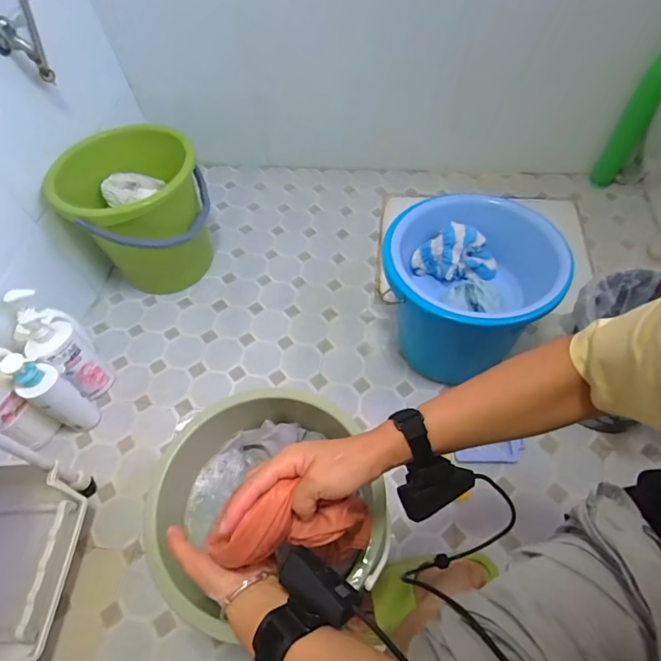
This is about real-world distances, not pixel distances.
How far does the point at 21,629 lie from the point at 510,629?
738 millimetres

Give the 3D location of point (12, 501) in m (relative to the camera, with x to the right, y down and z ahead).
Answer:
(-0.601, 0.323, 0.822)

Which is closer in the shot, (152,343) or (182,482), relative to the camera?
(182,482)

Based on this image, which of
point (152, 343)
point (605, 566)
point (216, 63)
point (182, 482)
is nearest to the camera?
point (605, 566)

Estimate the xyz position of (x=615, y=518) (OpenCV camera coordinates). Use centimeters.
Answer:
(24.8, 16.4, 37.8)

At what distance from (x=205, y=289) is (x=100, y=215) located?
334mm

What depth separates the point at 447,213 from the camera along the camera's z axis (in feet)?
2.860

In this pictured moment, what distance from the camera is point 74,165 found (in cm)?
100.8

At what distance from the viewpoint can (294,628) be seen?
1.175 feet

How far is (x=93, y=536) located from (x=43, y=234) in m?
0.679

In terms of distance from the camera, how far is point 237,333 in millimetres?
1087

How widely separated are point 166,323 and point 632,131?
1.333 m

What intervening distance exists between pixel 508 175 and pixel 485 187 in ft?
0.242

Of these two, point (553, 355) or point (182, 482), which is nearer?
point (553, 355)

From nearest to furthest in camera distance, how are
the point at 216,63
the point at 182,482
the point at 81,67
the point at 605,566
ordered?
the point at 605,566, the point at 182,482, the point at 81,67, the point at 216,63

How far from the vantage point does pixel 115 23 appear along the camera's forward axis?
1.145 meters

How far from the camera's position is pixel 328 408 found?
65.3 cm

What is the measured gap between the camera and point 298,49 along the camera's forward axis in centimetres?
126.8

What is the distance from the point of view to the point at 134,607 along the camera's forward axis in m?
0.757

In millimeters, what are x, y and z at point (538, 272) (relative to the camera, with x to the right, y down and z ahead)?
(416, -117, 869)

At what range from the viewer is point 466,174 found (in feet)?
4.452

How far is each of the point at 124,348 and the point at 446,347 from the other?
2.557 feet

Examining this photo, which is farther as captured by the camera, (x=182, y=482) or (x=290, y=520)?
(x=182, y=482)
